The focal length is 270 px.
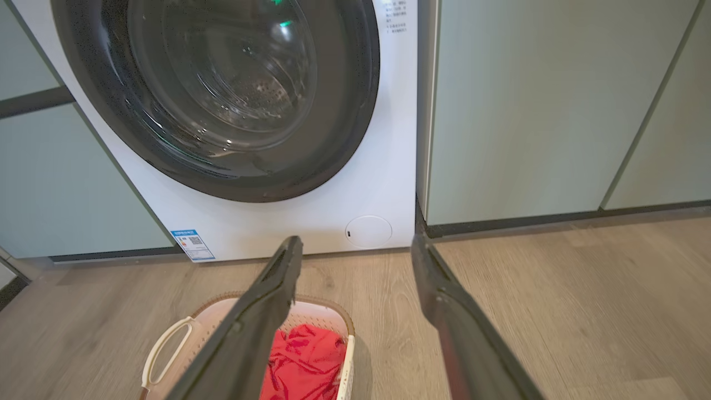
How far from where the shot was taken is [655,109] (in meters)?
0.508

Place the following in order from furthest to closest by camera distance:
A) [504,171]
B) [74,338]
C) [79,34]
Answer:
[74,338]
[504,171]
[79,34]

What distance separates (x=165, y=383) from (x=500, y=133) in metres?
0.722

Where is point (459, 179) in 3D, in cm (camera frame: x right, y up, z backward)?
(23.0, 4.1, -59.7)

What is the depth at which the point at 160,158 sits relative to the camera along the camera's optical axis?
51.9 cm

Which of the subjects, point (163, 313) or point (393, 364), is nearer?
point (393, 364)

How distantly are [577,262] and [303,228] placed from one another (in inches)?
25.91

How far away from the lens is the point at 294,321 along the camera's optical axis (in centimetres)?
51.4

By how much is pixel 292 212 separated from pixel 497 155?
0.459 meters

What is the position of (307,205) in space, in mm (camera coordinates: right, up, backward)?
(-104, -15, -618)

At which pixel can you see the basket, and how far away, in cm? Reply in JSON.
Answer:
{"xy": [311, 311], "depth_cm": 48.3}

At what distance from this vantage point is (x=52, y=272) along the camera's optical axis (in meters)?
0.856

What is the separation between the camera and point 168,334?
0.444 m

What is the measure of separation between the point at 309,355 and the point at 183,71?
53.2 centimetres

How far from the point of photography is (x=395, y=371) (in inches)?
19.95

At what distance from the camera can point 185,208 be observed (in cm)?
63.2

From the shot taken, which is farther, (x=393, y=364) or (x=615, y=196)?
(x=615, y=196)

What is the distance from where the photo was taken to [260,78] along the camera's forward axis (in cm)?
47.1
